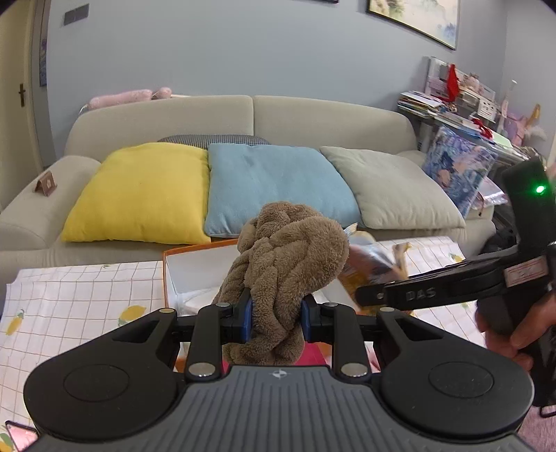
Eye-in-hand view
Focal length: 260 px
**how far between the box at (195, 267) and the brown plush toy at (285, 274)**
Around 36.8 centimeters.

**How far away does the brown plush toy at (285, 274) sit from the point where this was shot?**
The camera is 12.8 centimeters from the brown plush toy at (285, 274).

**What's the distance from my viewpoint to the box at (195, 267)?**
45.9 centimeters.

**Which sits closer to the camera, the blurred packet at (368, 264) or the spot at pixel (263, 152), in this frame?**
Closer: the blurred packet at (368, 264)

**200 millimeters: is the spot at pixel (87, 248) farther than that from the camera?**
yes

